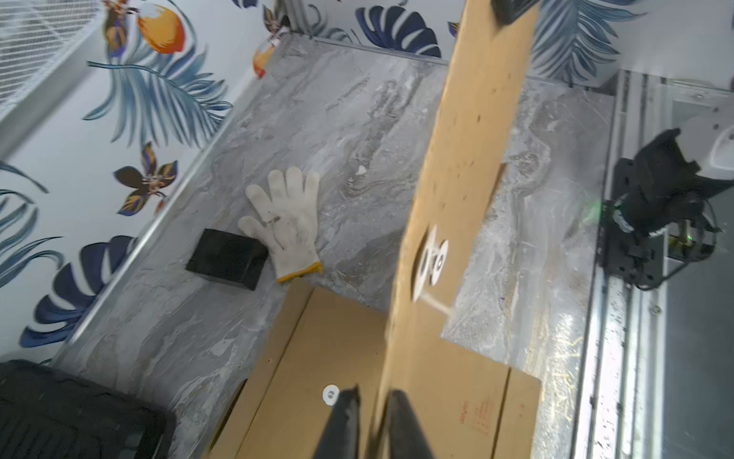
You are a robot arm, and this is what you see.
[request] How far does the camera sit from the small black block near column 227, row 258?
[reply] 19.9in
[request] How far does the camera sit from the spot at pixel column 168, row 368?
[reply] 19.1in
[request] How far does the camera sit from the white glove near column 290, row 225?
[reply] 21.7in
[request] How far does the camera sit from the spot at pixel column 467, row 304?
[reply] 18.5in
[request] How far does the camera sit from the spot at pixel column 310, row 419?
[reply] 17.1in
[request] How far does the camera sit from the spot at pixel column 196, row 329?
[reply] 19.8in
